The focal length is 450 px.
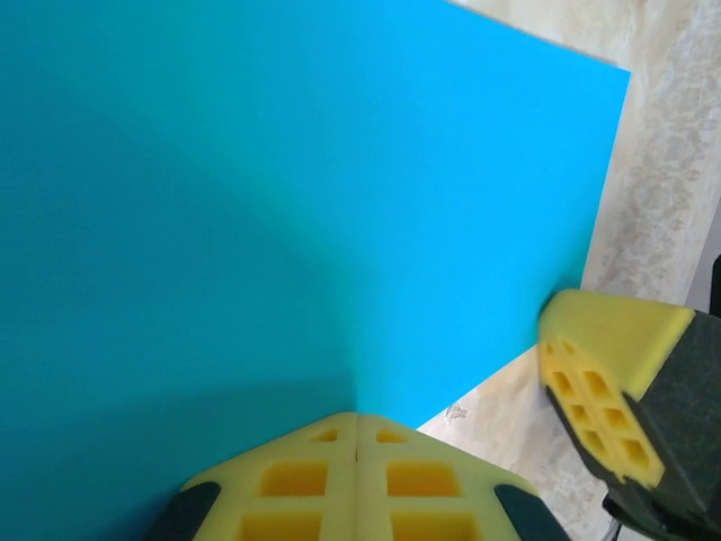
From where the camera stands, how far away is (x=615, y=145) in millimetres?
170

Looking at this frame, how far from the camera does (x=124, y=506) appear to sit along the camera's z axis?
63 millimetres

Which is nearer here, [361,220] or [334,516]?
[334,516]

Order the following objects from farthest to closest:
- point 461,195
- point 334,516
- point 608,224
point 608,224 → point 461,195 → point 334,516

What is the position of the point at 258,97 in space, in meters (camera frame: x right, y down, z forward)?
(-0.013, -0.024, 0.060)

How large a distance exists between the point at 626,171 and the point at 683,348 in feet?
0.326

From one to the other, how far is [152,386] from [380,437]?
0.041m

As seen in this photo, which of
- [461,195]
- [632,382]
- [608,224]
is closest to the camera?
[461,195]

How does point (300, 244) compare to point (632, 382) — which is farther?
point (632, 382)

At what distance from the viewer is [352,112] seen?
7.3 centimetres

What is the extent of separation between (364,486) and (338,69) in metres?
0.063

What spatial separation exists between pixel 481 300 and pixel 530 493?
2.59 inches

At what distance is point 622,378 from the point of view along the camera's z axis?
4.96 inches

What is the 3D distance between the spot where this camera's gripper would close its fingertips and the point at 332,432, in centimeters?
1.3

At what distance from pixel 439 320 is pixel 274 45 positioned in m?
0.072

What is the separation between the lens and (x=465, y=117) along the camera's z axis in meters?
0.096

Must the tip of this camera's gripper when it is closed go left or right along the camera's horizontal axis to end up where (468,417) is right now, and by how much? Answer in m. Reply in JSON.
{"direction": "right", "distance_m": 0.035}

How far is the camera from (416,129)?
85 mm

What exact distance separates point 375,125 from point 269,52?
0.078ft

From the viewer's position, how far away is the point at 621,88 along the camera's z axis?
15.7 cm

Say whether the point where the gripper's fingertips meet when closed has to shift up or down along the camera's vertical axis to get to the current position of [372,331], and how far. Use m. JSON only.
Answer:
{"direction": "up", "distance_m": 0.022}

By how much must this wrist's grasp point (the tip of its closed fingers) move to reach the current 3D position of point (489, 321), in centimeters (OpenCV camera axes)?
(3.9, -2.0, 3.6)

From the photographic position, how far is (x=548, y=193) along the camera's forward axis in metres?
0.135

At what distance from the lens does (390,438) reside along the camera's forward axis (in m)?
0.081

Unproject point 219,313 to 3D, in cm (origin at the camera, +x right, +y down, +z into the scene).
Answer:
(-2.0, 0.6, 6.5)

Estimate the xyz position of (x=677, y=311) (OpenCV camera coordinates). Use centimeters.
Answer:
(9.1, 1.0, 12.3)

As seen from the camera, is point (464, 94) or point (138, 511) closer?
point (138, 511)
